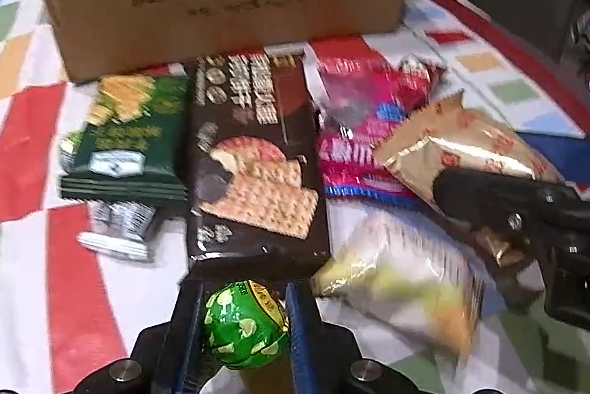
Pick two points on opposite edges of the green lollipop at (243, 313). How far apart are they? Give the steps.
Physical size ≈ 2.3 cm
Endpoints: (236, 282), (255, 367)
Size in pixels = √((255 − 236)² + (367 − 282)²) = 87 px
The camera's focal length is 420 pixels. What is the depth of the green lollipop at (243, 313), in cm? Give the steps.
Distance = focal length × physical size ÷ size in pixels = 420 × 2.3 ÷ 87 = 11.1 cm
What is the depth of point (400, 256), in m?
0.123
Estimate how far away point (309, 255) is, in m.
0.146
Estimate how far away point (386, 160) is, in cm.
15.1
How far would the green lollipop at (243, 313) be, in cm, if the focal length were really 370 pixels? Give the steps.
Distance = focal length × physical size ÷ size in pixels = 370 × 2.3 ÷ 87 = 9.8 cm
